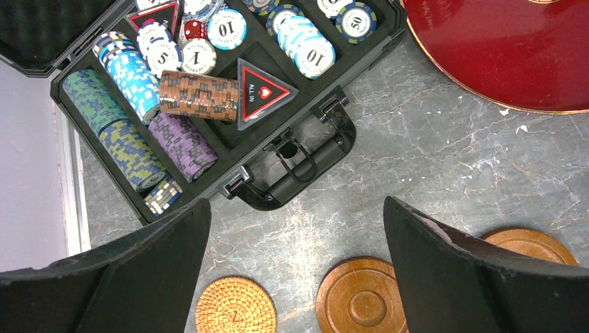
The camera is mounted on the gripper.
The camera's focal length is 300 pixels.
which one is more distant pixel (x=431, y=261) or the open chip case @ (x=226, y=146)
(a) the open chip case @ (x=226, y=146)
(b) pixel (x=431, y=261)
(a)
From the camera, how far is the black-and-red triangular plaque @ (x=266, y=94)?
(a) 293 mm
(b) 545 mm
(a)
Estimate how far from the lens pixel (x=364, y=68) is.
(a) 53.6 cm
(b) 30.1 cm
(b)
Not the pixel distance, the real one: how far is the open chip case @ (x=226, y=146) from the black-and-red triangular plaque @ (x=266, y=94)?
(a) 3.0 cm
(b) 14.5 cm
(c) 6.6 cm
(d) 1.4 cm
(c)
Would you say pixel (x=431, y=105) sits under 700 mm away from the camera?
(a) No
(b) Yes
(b)
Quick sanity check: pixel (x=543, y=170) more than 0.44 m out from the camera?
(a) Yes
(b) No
(b)
